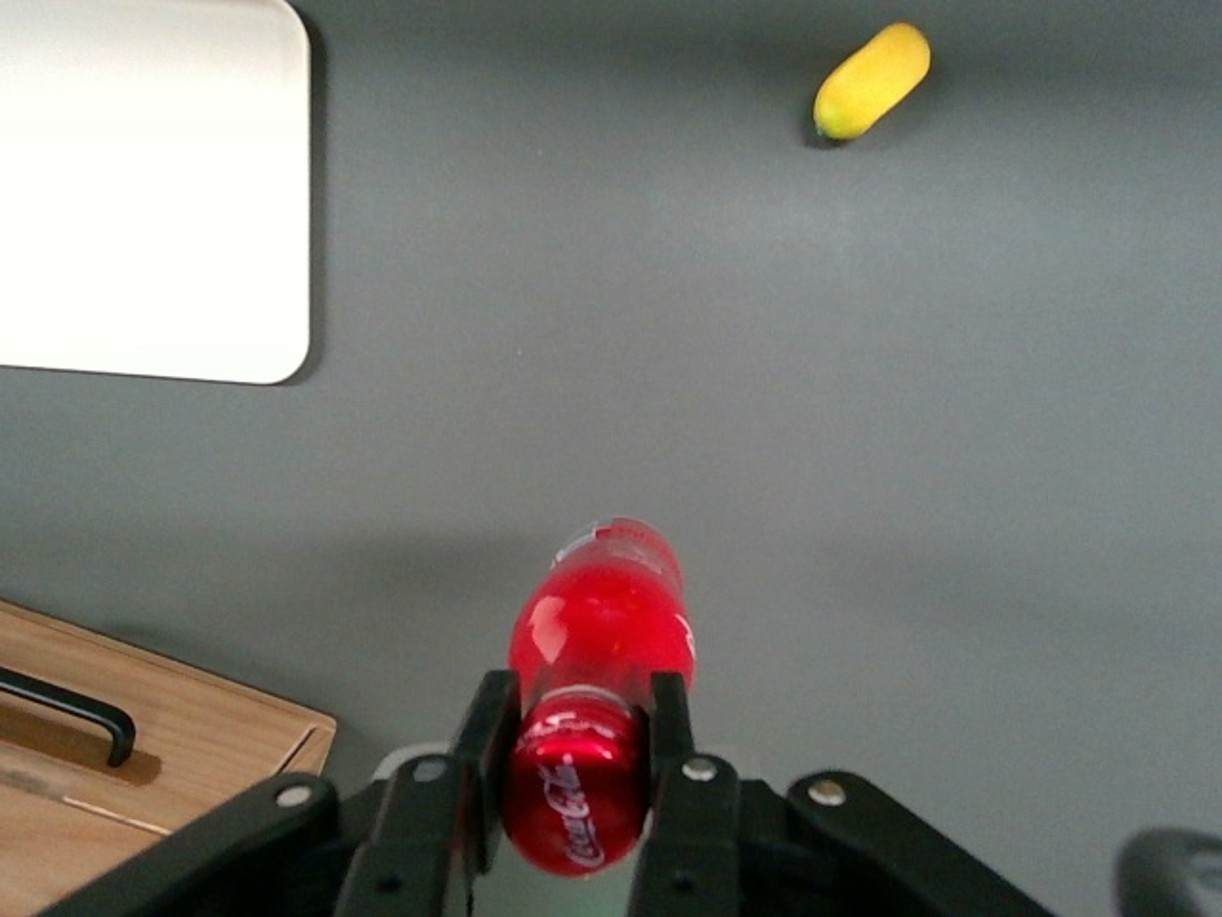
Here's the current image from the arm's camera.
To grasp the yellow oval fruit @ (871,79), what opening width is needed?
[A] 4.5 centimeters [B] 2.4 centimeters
[A] 4.5 centimeters
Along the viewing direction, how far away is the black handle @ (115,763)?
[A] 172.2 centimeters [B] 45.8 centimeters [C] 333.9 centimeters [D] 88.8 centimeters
[B] 45.8 centimeters
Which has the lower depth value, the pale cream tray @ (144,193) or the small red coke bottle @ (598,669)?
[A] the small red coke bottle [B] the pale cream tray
[A] the small red coke bottle
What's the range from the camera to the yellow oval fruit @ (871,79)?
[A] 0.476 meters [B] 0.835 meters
[A] 0.476 meters
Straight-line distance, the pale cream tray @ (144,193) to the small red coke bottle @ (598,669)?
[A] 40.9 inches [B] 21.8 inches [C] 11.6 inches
[B] 21.8 inches
